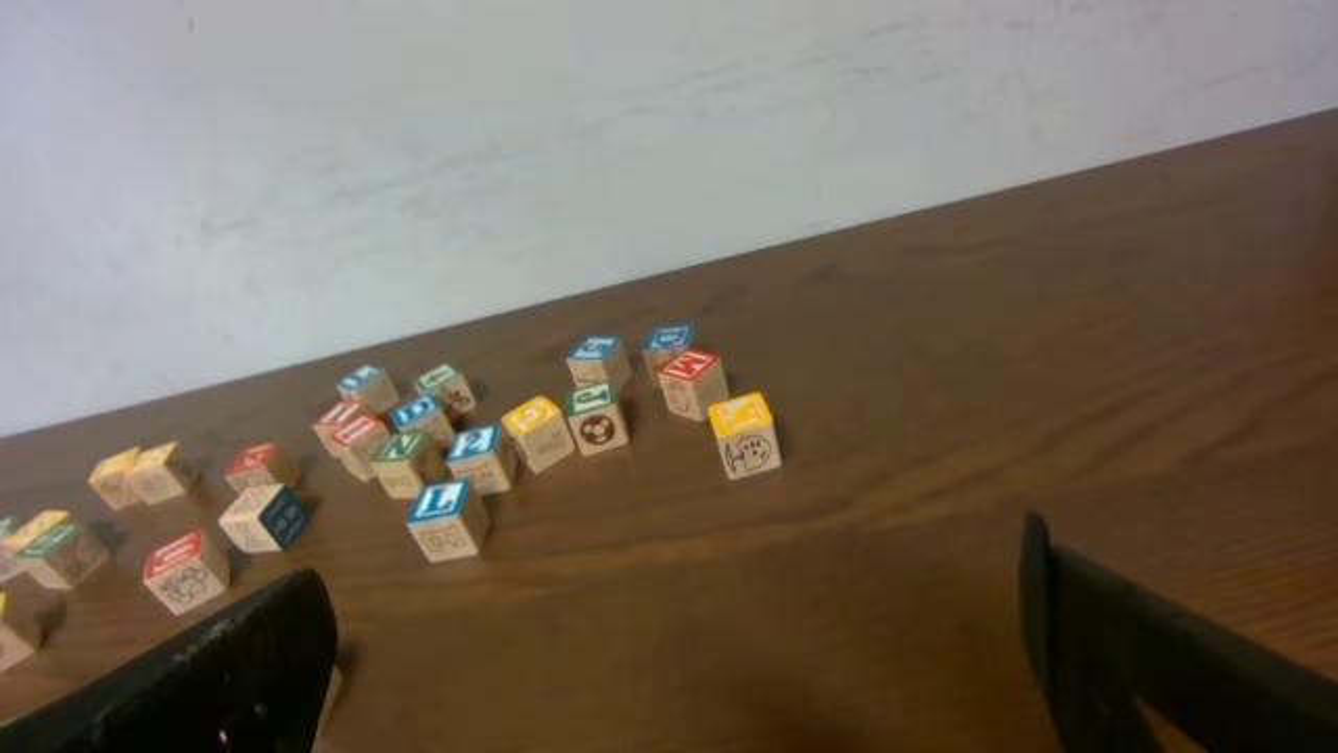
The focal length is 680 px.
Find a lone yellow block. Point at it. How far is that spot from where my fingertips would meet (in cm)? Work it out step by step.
Where the fingertips would meet: pixel (660, 622), depth ≈ 9.5 cm
Lone yellow block: pixel (745, 436), depth ≈ 35.4 cm
Ahead = object depth − fingertip depth = 35.4 − 9.5 = 25.9 cm
Right of the fingertips ≈ 4.3 cm
Down from the fingertips ≈ -0.2 cm
Total distance = √(ahead² + right² + down²) = √(25.9² + 4.3² + (-0.2)²) = 26.3 cm
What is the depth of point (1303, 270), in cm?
39.1
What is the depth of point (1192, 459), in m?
0.300
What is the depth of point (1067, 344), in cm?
39.1
